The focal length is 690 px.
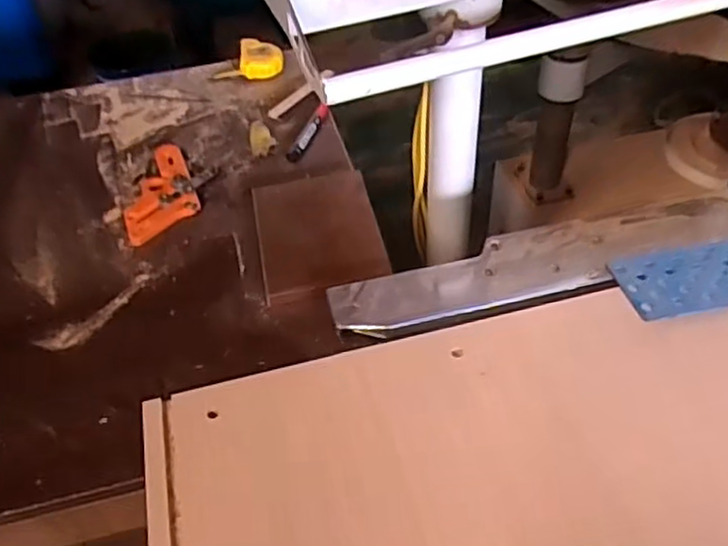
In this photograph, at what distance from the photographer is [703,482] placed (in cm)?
54.9

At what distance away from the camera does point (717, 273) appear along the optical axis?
0.646m

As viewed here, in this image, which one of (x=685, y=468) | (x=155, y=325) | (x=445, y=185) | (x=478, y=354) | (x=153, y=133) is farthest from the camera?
(x=153, y=133)

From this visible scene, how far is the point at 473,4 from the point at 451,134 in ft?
0.584

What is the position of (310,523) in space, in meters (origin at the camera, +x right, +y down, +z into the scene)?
(-0.043, 0.203, 0.554)

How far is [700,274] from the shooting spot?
0.645 m

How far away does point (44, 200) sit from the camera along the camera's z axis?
2.940 feet

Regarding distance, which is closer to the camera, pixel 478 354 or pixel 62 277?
pixel 478 354

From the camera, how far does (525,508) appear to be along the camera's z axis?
1.800 feet

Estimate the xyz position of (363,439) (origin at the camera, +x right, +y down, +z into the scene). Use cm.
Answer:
(-0.1, 14.6, 60.3)

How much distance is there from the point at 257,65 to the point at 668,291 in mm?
715

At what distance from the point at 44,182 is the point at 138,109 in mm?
196

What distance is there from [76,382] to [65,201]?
11.76 inches

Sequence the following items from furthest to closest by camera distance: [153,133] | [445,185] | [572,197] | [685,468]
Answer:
[572,197] > [153,133] > [445,185] > [685,468]

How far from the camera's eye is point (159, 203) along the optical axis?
87.1cm

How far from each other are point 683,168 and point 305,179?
805 millimetres

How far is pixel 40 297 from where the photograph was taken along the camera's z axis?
0.784m

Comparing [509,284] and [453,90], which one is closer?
[509,284]

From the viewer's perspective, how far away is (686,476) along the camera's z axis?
55.4 cm

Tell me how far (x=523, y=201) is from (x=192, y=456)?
2.949 feet

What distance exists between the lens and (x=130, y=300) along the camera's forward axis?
2.536 feet

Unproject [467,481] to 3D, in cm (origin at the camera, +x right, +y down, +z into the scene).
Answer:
(8.6, 17.3, 56.9)

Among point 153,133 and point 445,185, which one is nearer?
point 445,185
